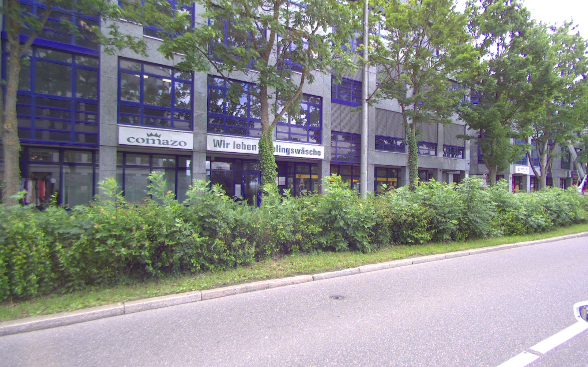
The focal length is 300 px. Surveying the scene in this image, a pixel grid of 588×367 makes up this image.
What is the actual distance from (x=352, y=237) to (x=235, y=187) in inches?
496

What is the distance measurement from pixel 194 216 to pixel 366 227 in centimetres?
366

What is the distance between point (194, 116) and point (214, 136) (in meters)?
1.23

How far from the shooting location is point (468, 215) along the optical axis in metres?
8.51

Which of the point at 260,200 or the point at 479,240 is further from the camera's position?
the point at 479,240

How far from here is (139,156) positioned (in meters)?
15.8

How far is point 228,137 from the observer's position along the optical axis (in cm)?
1501

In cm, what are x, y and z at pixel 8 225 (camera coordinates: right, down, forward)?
(-348, 47, 365)

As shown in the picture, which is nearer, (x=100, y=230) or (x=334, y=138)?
(x=100, y=230)

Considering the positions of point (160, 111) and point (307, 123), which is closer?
point (160, 111)

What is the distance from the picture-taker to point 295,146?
17025 millimetres

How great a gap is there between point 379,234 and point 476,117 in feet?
48.8

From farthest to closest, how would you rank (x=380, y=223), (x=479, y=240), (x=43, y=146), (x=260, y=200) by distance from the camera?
(x=43, y=146) > (x=479, y=240) > (x=380, y=223) > (x=260, y=200)

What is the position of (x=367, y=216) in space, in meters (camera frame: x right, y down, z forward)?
(1.64, 0.67, 6.93)

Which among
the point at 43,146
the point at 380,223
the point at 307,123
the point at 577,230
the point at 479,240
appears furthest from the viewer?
the point at 307,123

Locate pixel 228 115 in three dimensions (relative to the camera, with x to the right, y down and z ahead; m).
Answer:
(-3.43, -3.43, 15.36)

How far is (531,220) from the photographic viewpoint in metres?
10.4

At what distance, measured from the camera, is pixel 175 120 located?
551 inches

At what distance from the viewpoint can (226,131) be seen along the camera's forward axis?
15.3 meters

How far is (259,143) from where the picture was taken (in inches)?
459

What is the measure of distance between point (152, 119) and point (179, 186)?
14.4 feet

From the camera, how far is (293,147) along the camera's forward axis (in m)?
17.0

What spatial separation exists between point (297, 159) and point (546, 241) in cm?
1363
